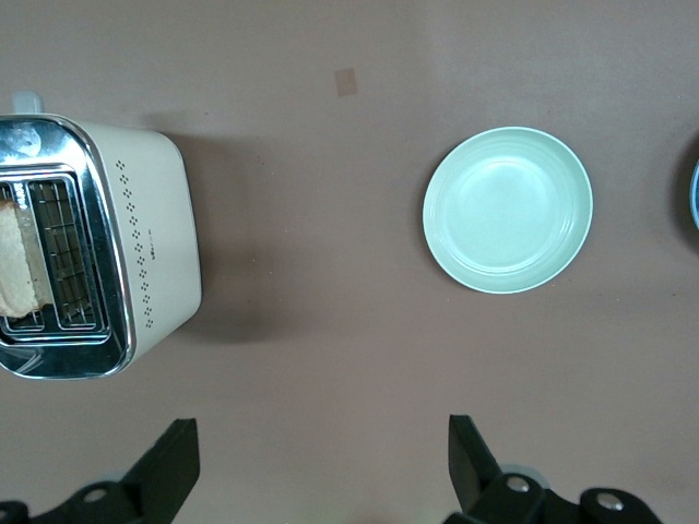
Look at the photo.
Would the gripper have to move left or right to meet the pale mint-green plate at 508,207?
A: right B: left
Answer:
A
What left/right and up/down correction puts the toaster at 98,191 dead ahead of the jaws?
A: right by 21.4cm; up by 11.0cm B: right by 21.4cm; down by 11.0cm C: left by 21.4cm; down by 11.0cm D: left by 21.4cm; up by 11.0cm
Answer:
D
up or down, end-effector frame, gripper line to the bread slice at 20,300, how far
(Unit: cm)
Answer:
up by 1.3cm
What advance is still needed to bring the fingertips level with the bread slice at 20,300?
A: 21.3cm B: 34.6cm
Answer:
A
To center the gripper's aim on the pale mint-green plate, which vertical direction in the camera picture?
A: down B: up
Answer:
B
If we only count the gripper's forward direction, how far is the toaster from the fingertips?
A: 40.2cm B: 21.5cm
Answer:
B
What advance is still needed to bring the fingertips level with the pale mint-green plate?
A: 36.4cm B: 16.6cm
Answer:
A
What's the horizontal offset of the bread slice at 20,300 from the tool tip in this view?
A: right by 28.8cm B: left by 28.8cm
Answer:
B
